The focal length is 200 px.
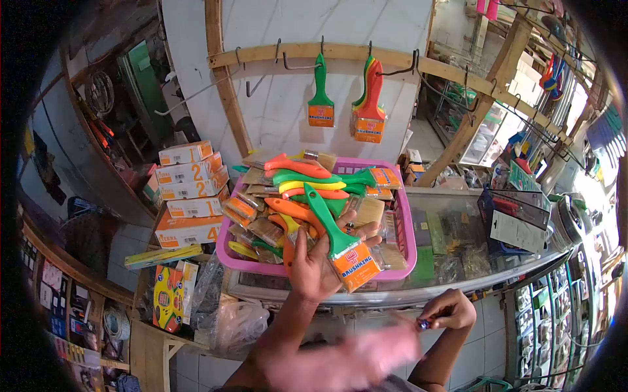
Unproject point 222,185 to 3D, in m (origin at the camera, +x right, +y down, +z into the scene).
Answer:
(-0.336, -0.050, 0.600)

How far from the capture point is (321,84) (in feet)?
1.25

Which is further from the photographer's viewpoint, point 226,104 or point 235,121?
point 235,121

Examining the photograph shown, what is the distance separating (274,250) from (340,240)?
5.53 inches

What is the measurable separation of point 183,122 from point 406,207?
2.578 feet

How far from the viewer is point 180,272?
0.46 meters

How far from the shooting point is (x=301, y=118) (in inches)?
21.49

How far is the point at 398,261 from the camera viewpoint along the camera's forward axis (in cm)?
35.4

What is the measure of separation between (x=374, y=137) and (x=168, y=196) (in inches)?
25.94

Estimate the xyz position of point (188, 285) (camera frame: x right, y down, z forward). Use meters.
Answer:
(-0.421, 0.262, 0.472)

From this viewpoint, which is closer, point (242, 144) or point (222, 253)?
point (222, 253)

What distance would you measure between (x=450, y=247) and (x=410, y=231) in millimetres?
449

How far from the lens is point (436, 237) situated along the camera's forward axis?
69.5cm

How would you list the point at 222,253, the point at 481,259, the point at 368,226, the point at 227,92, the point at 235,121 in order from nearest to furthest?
the point at 368,226, the point at 222,253, the point at 227,92, the point at 235,121, the point at 481,259

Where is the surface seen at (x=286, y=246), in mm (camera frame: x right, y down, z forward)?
(-72, 86, 363)

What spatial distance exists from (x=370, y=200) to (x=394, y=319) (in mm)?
237

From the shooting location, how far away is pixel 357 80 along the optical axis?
1.442 feet

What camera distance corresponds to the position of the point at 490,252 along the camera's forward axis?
498 millimetres

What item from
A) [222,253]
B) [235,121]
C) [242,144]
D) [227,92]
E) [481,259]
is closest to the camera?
[222,253]

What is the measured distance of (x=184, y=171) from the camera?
0.51 meters

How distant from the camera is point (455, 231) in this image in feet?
2.30

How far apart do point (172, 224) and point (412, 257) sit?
0.69m

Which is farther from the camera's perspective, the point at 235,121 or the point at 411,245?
the point at 235,121
